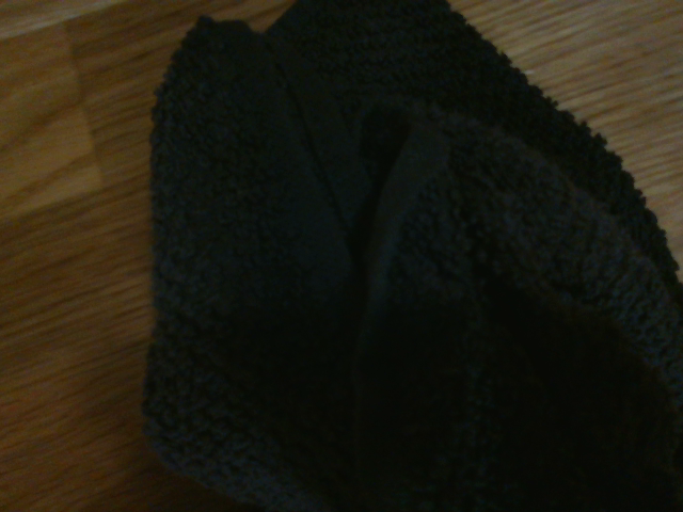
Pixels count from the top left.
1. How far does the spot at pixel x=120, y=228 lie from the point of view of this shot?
That's 192 mm.
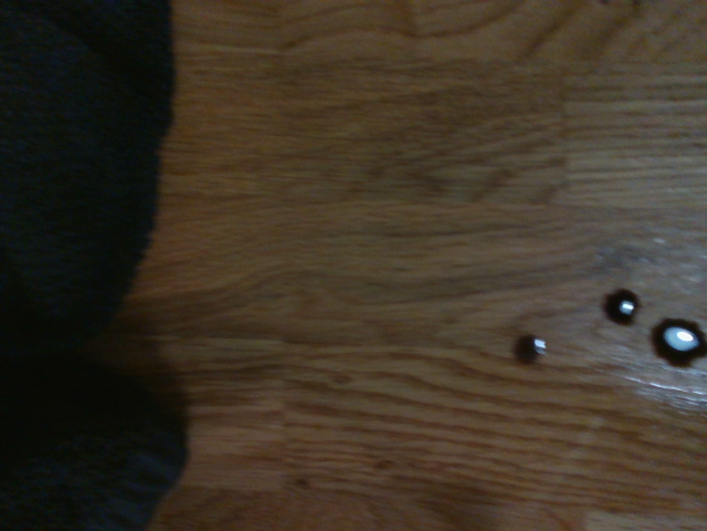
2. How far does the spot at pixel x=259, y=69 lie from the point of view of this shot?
That's 242 mm.
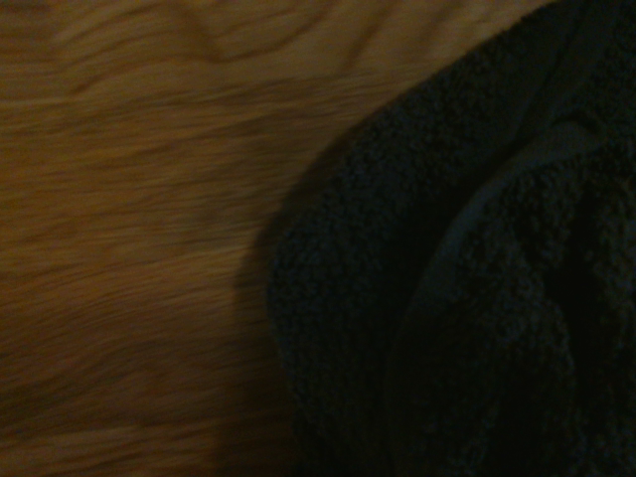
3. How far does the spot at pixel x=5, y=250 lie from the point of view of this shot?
That's 186 mm.
